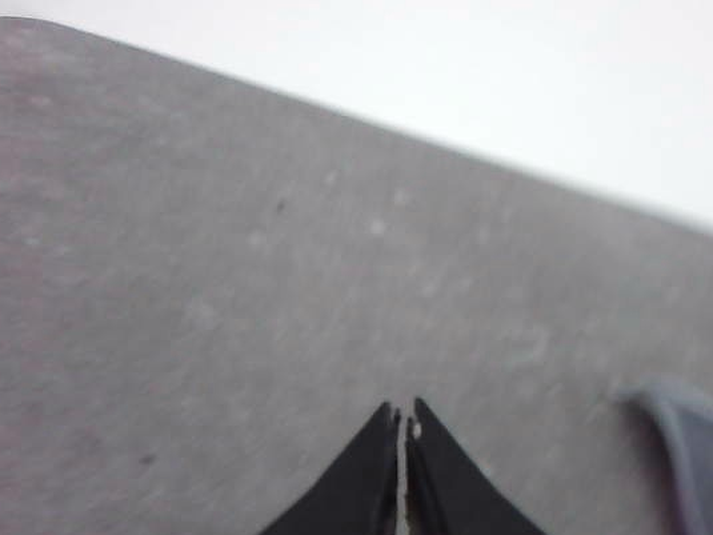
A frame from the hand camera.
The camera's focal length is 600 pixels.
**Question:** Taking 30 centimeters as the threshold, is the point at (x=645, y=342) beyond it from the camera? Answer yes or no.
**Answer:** yes

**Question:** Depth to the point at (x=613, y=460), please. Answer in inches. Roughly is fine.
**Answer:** 13 inches from the camera.

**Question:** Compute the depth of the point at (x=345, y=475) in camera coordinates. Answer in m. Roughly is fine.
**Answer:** About 0.09 meters from the camera.

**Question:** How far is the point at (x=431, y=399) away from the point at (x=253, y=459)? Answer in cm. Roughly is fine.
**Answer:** ~11 centimeters

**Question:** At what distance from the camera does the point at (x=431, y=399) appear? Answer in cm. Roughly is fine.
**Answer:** That's 33 centimeters.

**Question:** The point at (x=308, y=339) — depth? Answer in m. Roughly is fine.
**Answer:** It's about 0.35 meters away.

